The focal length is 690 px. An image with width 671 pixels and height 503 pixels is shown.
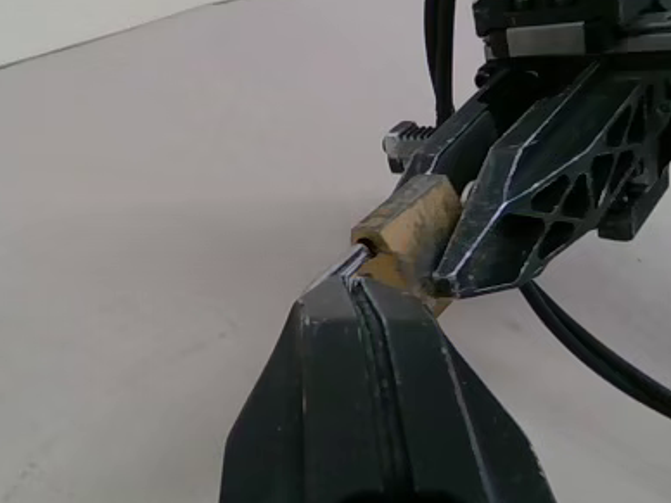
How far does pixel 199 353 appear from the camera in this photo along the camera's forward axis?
0.229 meters

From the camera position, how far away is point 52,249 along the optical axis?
23.8 centimetres

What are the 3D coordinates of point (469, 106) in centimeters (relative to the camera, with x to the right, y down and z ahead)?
(3.3, -3.6, 17.2)

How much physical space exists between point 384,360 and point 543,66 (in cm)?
11.8

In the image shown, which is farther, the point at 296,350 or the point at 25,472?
the point at 25,472

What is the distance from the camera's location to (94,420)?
7.72 inches

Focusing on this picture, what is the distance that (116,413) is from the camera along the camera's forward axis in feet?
0.658

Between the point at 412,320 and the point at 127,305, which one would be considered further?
the point at 127,305

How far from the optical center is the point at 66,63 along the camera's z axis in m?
0.330

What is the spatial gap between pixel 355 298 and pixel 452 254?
45mm

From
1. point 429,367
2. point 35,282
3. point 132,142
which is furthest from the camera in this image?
point 132,142

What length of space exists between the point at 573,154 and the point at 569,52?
0.033 meters

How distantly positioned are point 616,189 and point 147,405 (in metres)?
0.145

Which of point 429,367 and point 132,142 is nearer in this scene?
point 429,367

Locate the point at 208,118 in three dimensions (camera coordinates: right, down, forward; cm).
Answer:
(-6.3, -6.6, 33.7)

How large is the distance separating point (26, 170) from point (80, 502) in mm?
142

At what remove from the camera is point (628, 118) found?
0.146 m

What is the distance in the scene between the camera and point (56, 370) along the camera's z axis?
203mm

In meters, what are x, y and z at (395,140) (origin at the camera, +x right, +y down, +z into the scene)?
(0.018, -0.034, 0.211)

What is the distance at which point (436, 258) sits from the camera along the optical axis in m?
0.128

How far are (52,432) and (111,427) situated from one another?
17 mm

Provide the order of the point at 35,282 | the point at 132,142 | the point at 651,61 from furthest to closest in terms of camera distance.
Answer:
1. the point at 132,142
2. the point at 35,282
3. the point at 651,61

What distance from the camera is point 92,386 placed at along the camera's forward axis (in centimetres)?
20.4
